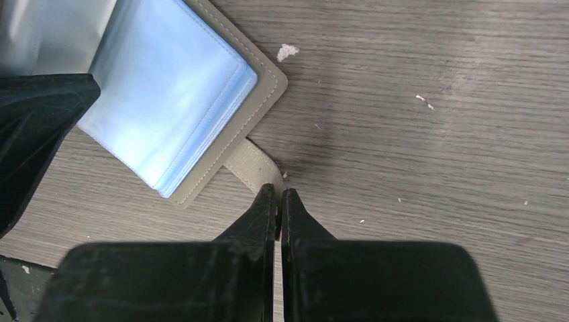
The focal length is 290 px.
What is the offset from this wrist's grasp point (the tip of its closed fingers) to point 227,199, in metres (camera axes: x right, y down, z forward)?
(-0.032, 0.006, 0.025)

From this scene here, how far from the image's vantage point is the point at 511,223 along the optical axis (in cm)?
14.2

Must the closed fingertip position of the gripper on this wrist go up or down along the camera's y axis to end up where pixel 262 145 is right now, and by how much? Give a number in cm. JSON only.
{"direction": "up", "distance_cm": 2.6}

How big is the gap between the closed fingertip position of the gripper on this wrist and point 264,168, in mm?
17

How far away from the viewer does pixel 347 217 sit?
6.36 inches

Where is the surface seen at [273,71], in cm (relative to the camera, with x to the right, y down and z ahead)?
(-0.6, -4.1, 13.2)

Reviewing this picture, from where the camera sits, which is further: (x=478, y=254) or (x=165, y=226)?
(x=165, y=226)

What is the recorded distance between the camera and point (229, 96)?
5.13 inches

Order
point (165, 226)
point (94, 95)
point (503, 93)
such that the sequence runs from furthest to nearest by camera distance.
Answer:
point (165, 226) → point (94, 95) → point (503, 93)

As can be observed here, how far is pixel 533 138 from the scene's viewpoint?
124mm

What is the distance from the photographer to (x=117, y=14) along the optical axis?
13.2cm

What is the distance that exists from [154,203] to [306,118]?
11.7 centimetres

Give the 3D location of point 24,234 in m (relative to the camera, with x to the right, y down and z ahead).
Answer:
(-0.215, 0.059, 0.236)

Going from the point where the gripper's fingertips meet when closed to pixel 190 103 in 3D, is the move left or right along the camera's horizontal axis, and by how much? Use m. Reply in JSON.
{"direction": "left", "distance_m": 0.042}

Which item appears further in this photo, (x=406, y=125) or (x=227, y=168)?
(x=227, y=168)

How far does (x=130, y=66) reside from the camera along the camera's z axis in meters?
0.139

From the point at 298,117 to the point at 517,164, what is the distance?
102 millimetres

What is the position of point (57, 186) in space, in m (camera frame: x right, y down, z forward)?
(-0.162, 0.017, 0.203)

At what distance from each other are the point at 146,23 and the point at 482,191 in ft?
0.575

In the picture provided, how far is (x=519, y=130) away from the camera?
0.406ft

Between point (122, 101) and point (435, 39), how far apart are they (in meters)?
0.149

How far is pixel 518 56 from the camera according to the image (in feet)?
0.370

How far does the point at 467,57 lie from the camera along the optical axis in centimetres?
11.6

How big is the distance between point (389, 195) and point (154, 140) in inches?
4.93

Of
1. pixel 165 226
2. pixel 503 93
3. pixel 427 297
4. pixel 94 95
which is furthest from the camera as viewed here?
pixel 165 226

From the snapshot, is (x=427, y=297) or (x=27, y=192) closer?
(x=427, y=297)

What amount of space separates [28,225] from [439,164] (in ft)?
0.976
